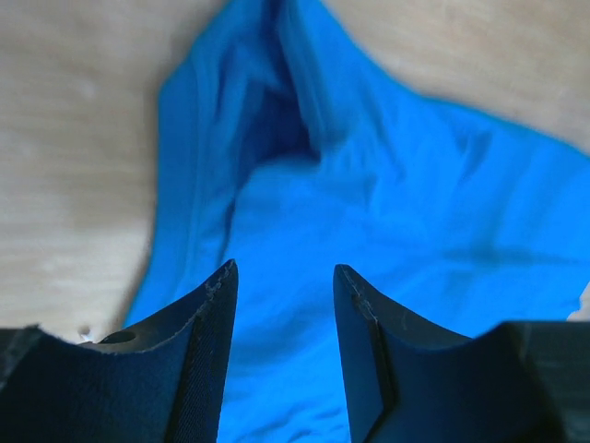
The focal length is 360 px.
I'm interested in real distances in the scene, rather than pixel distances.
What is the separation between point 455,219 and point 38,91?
0.858 feet

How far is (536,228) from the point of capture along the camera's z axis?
0.364 metres

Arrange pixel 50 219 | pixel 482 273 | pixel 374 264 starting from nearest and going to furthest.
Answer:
pixel 50 219 → pixel 374 264 → pixel 482 273

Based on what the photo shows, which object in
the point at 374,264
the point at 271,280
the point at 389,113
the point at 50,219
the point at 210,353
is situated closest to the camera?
the point at 210,353

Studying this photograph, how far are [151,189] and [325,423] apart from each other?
0.771ft

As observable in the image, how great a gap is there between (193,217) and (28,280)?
0.233 ft

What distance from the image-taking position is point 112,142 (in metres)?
0.142

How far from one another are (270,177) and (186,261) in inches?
2.25

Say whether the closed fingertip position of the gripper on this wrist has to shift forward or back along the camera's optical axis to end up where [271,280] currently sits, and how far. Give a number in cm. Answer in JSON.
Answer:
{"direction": "forward", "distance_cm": 5.4}

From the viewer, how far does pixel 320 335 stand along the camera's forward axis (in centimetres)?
23.6

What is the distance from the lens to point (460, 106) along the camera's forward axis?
22.9 centimetres

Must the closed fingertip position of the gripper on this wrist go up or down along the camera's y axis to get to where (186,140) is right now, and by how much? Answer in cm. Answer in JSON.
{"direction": "up", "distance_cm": 5.2}

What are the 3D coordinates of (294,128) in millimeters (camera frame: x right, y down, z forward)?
(-1, -44, 169)

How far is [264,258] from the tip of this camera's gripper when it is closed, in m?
0.048

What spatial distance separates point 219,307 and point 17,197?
0.093 m

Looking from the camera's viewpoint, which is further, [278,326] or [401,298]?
[401,298]

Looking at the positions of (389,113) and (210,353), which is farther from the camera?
(389,113)

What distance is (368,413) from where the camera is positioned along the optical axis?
0.275 ft

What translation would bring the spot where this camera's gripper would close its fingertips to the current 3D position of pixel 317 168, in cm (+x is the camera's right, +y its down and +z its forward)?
(1.4, -4.4, 2.4)

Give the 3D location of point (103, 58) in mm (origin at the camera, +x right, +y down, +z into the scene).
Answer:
(-69, -59, 129)

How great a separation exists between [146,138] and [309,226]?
0.093 metres

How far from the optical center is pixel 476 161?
9.95 inches

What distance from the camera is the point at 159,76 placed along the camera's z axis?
141 millimetres

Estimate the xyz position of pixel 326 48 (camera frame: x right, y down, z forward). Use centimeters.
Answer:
(1.2, -7.0, 14.5)

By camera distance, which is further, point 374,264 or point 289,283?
point 374,264

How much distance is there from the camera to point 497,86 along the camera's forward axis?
0.245 metres

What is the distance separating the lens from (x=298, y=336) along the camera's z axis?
227mm
